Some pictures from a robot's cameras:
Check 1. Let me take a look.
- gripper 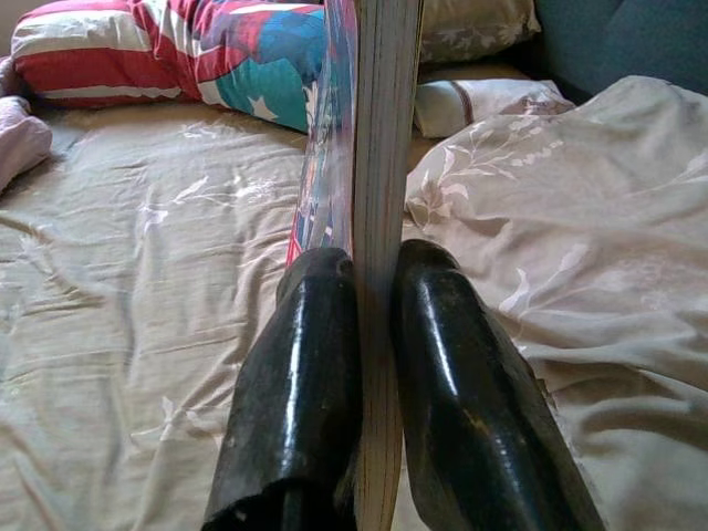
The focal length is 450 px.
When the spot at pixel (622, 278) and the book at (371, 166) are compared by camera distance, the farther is the spot at pixel (622, 278).
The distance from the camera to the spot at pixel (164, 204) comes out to 70 centimetres.
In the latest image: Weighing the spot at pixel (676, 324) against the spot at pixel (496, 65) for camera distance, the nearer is the spot at pixel (676, 324).
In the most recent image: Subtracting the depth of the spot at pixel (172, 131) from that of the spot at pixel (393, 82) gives -78 centimetres.
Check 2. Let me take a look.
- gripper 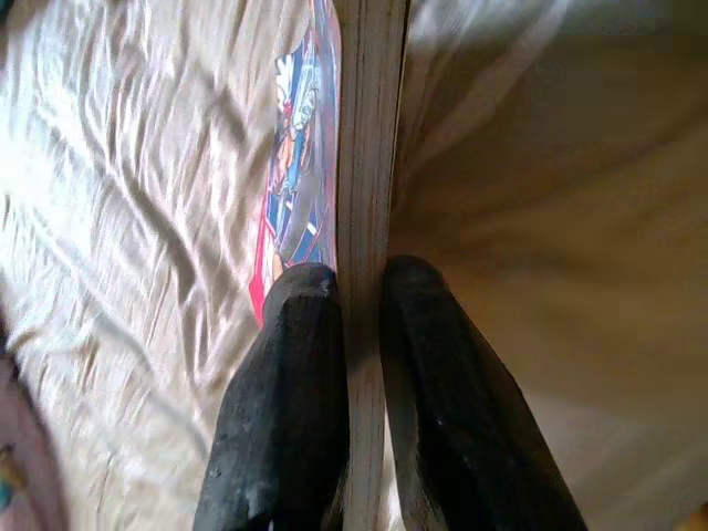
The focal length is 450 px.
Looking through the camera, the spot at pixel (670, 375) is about 16 centimetres away.
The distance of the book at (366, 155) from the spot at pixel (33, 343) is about 74 centimetres.
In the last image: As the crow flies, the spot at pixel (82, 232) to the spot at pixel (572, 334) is 52 centimetres.
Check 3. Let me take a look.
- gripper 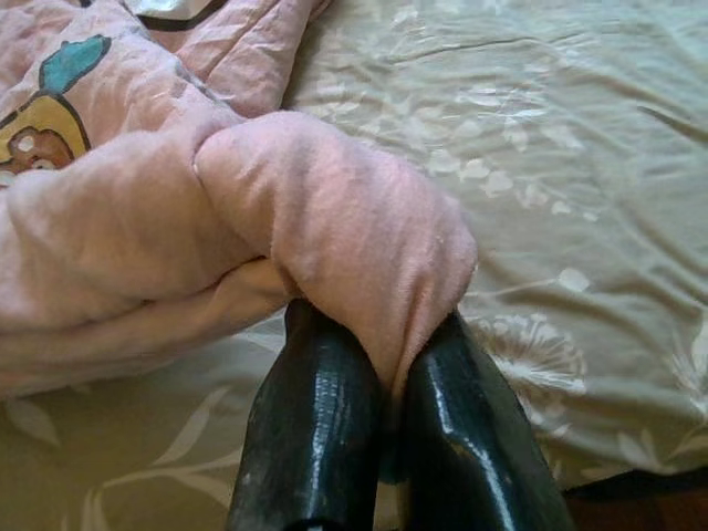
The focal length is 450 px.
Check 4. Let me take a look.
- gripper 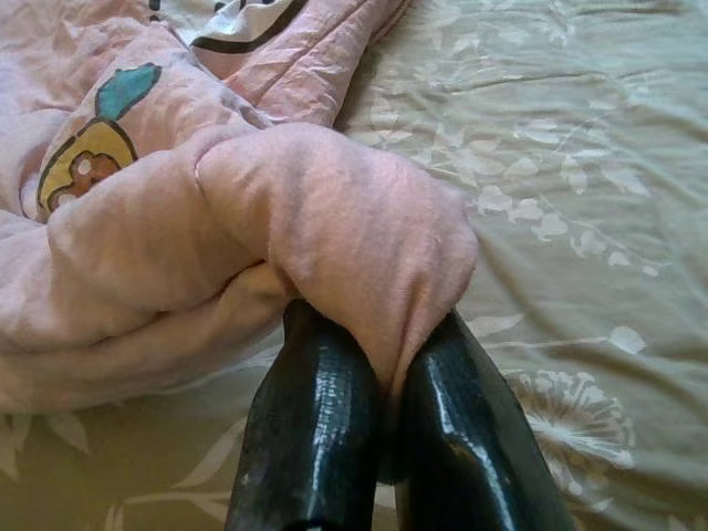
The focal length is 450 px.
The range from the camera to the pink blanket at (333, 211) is 7 centimetres.
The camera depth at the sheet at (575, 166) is 36 centimetres.
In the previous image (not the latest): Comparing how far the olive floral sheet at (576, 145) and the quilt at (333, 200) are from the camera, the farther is the olive floral sheet.
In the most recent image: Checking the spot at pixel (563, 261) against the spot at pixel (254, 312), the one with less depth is the spot at pixel (254, 312).
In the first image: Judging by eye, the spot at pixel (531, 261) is 41 centimetres from the camera.
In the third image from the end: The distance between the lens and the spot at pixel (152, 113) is 39 centimetres.
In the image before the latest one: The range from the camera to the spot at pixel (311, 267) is 6 centimetres.
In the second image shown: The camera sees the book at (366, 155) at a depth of 8 centimetres.
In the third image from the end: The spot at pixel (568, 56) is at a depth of 16 centimetres.
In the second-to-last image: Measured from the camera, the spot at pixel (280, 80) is 37 centimetres away.
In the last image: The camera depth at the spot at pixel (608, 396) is 28 centimetres.
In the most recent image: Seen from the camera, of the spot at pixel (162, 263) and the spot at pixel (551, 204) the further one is the spot at pixel (551, 204).
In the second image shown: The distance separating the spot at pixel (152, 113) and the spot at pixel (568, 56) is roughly 35 centimetres.
